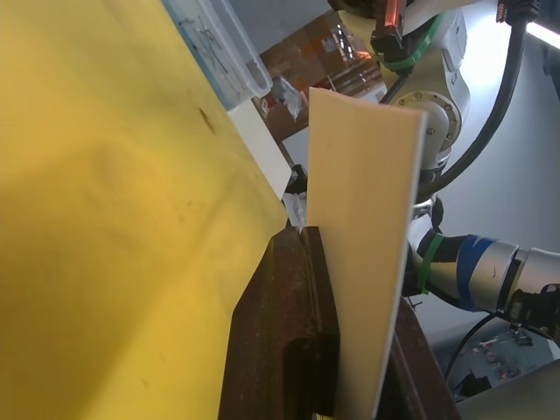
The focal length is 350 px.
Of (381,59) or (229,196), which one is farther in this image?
(229,196)

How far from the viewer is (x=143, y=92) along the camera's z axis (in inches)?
11.16

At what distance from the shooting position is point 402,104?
10.53 inches

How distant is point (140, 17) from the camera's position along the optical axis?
13.78 inches

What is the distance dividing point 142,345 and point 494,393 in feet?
0.86

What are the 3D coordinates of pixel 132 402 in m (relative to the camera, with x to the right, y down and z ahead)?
(-0.064, 0.082, 0.147)

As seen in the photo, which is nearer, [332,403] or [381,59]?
[332,403]

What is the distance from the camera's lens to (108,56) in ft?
0.85

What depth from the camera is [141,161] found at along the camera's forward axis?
0.767 ft

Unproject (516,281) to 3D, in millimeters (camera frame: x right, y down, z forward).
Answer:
(211, 63, 309)

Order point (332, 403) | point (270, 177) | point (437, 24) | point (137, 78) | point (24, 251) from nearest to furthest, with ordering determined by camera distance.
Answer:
point (332, 403)
point (24, 251)
point (437, 24)
point (137, 78)
point (270, 177)

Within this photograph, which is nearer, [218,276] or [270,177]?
[218,276]

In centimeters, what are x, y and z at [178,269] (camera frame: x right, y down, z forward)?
(-6.4, 3.7, 21.7)

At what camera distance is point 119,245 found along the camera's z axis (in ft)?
0.60

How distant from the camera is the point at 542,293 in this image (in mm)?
293

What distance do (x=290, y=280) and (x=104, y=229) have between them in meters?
0.14

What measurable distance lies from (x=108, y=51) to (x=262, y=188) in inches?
9.15

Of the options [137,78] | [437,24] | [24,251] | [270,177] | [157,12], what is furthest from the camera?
[270,177]

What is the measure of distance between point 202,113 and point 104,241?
0.790ft

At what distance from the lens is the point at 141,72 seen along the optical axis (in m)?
0.29

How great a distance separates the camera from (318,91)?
8.6cm

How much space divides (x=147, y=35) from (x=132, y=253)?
0.848 feet

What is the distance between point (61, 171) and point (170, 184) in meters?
0.09
